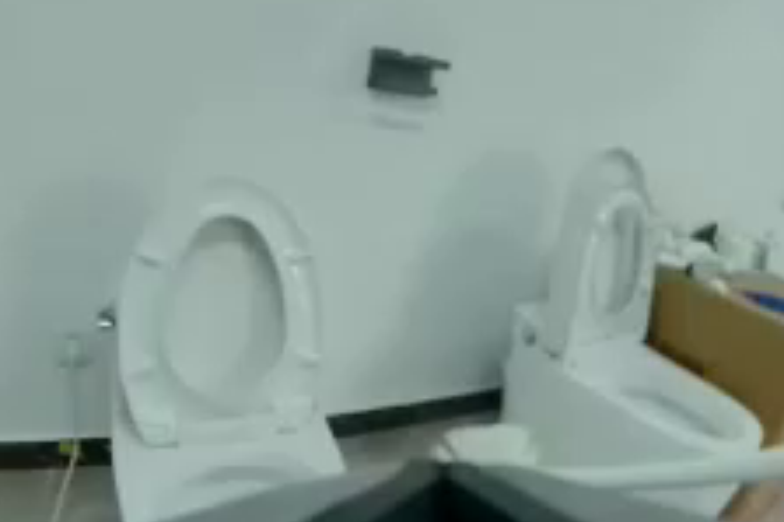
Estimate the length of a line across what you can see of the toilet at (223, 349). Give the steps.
Physical span ≈ 35.3 cm
Endpoints: (114, 366), (318, 335)
Apparent span = sqrt((318 - 114)^2 + (366 - 335)^2) = 206 px
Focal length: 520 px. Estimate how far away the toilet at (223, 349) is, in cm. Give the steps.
Distance from the camera = focal length * physical span / apparent span = 520 * 35.3 / 206 = 89.1 cm
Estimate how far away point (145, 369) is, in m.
0.782
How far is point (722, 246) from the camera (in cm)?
176.0
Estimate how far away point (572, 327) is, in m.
1.270
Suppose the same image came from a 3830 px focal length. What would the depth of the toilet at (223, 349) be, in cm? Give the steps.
Distance from the camera = focal length * physical span / apparent span = 3830 * 35.3 / 206 = 656.3 cm
